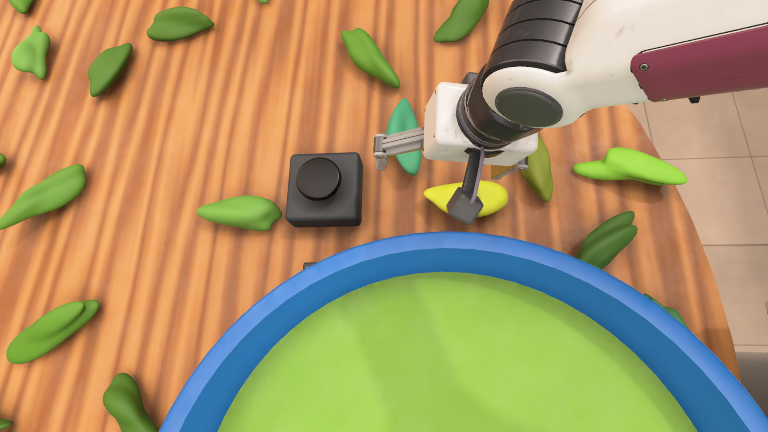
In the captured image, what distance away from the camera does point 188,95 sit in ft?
2.397

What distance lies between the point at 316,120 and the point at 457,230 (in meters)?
0.303

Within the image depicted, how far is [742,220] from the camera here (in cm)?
129.1

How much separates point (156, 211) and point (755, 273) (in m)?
1.632

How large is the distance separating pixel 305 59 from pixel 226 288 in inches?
16.62

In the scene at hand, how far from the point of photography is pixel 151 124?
2.358 ft

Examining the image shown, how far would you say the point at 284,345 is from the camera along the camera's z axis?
0.481 m

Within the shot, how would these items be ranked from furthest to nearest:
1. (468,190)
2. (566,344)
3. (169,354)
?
(169,354), (566,344), (468,190)

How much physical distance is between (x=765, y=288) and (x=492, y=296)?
1.278 meters

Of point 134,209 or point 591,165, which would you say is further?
point 134,209

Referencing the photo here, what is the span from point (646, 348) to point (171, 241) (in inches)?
26.11

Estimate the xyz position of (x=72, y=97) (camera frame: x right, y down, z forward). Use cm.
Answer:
(-58.2, -22.1, 75.4)

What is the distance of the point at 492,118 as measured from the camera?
0.987ft

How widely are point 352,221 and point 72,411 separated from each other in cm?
48.6

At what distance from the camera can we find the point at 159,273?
0.632 meters

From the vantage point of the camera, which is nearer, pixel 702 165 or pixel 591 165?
pixel 591 165

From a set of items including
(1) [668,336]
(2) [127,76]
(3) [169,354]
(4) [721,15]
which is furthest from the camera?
(2) [127,76]

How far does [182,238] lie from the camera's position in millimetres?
646

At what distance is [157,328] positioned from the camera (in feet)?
1.987

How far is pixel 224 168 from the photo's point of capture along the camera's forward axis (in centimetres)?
67.8

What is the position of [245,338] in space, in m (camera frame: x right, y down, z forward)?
(-0.150, 0.133, 0.437)

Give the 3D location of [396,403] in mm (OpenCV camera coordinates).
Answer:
(14, 210, 451)

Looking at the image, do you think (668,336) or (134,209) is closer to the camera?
(668,336)
